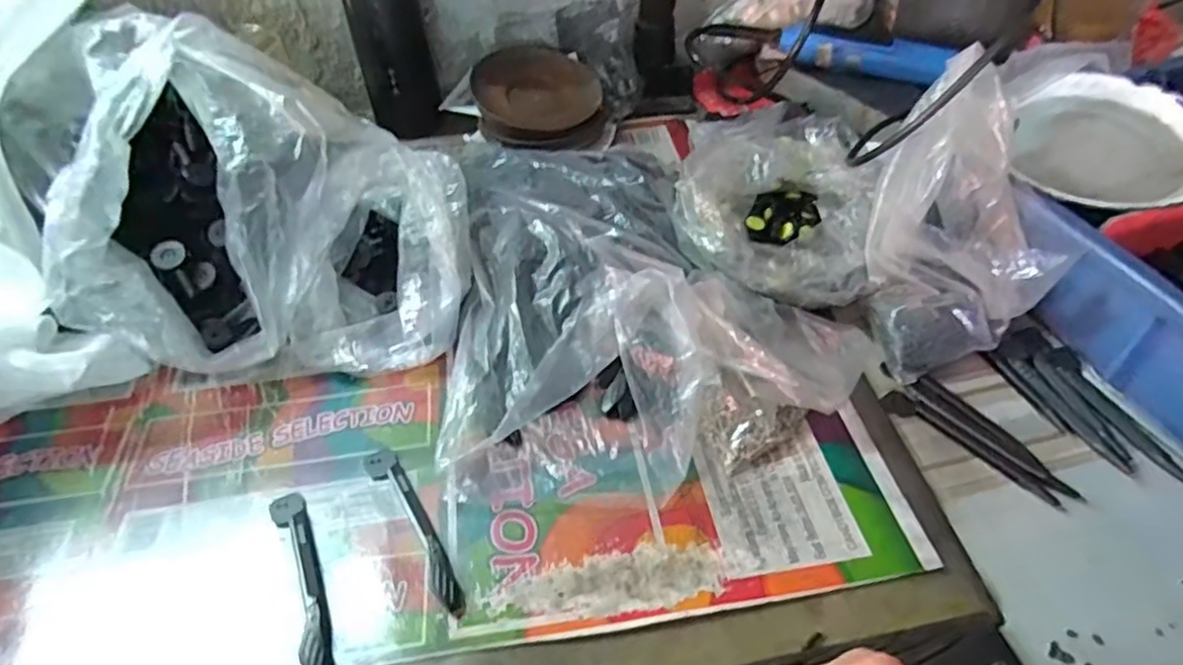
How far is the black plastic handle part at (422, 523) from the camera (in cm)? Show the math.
Endpoints: (376, 452), (464, 614)
True size: about 9.5 cm
Size in pixels = sqrt((464 - 376)^2 + (614 - 452)^2) = 184 px
Focal length: about 660 px
Depth = focal length * true size / size in pixels = 660 * 9.5 / 184 = 34.1 cm
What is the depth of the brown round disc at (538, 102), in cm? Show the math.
Endpoints: (471, 91), (603, 91)
True size: about 12.3 cm
Size in pixels = 603 - 471 = 132 px
Depth = focal length * true size / size in pixels = 660 * 12.3 / 132 = 61.5 cm
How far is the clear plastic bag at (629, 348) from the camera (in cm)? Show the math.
Endpoints: (449, 354), (874, 354)
True size: about 28.0 cm
Size in pixels = 874 - 449 = 425 px
Depth = focal length * true size / size in pixels = 660 * 28.0 / 425 = 43.5 cm
